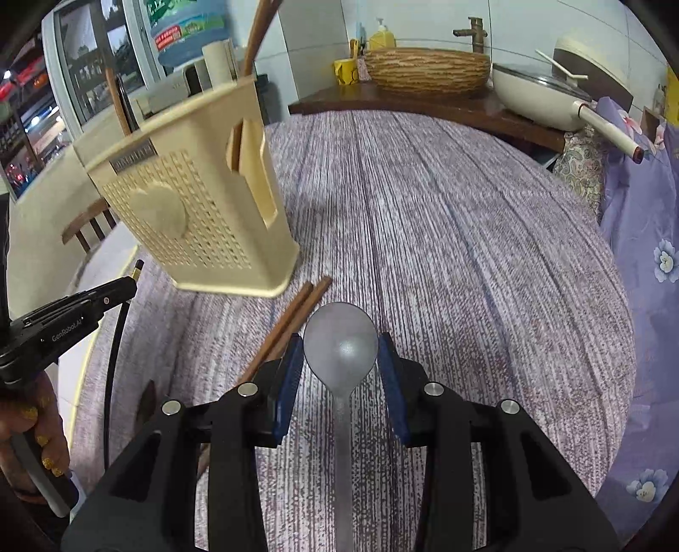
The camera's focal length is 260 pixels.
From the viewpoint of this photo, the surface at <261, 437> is 0.063 m away.
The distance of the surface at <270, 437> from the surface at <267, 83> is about 0.989 m.
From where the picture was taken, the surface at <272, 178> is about 0.176 m away.
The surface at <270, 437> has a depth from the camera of 0.063 m.
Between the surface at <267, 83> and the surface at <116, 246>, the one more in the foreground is the surface at <116, 246>.
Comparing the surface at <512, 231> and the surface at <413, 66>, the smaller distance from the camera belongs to the surface at <512, 231>.
